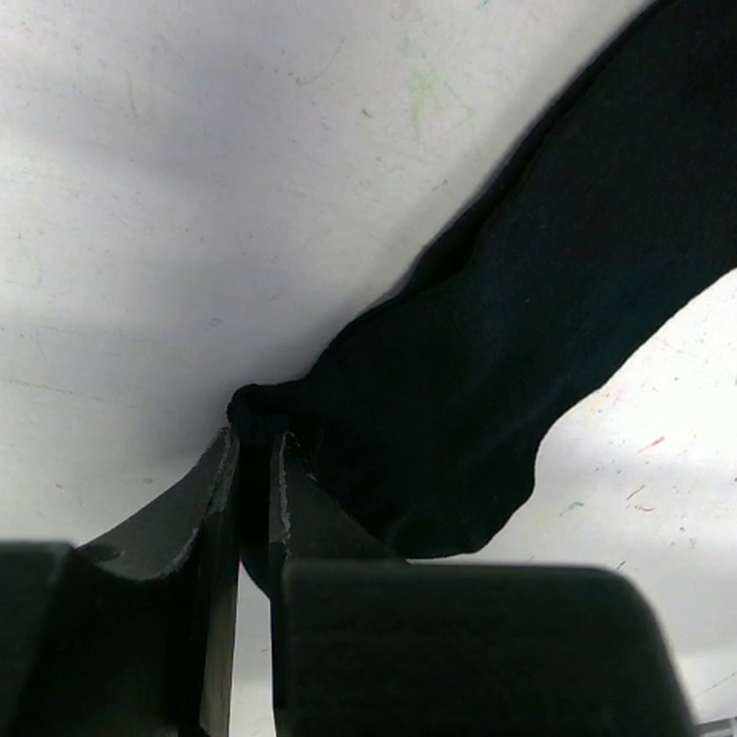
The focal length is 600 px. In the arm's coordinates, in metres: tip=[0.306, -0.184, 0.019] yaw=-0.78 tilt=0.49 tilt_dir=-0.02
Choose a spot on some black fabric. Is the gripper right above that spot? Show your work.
Black fabric: pixel (636, 192)
Spot straight below the gripper: (251, 426)
Gap right in the picture ≈ 0.106 m
Gap up in the picture ≈ 0.052 m
Picture right, in the arm's axes = (cos(yaw), sin(yaw)) = (cos(-0.78), sin(-0.78)) = (0.711, -0.703)
Picture up, in the arm's axes = (-sin(yaw), cos(yaw)) = (0.703, 0.711)
Move = gap right × picture right + gap up × picture up = 0.106 × (0.711, -0.703) + 0.052 × (0.703, 0.711) = (0.112, -0.038) m
New position = tip + move = (0.306, -0.184) + (0.112, -0.038) = (0.418, -0.222) m
Length of the move = √(0.112² + (-0.038)²) = 0.118 m
Lined up (within 0.02 m)? 0.118 ≥ 0.02, so no
